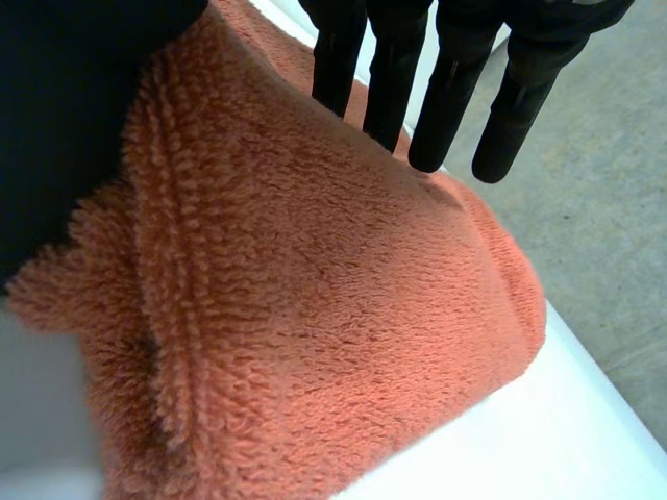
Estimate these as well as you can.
how far away is pixel x=545, y=373 from the camera in this shot
Measure in inches. 12.5 inches
Distance from camera to pixel x=604, y=104 minus distance to pixel x=641, y=421: what is it, in inches? 5.2 inches
How far do you reckon pixel x=549, y=399 is from pixel x=452, y=157, in inches? 24.1 inches
how far apart pixel x=545, y=373 and pixel x=641, y=421
Measure in inches. 12.8 inches
From the camera, how far is pixel x=549, y=399, in inches? 11.0 inches
If I'm looking through this camera, how far away is pixel x=527, y=380, in inches? 10.8 inches
